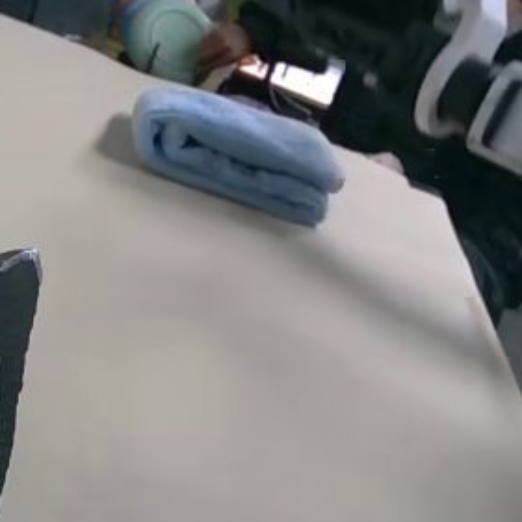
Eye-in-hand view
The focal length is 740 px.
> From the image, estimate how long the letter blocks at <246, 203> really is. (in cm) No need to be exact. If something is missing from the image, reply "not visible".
not visible
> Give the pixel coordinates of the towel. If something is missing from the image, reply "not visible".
<238, 151>
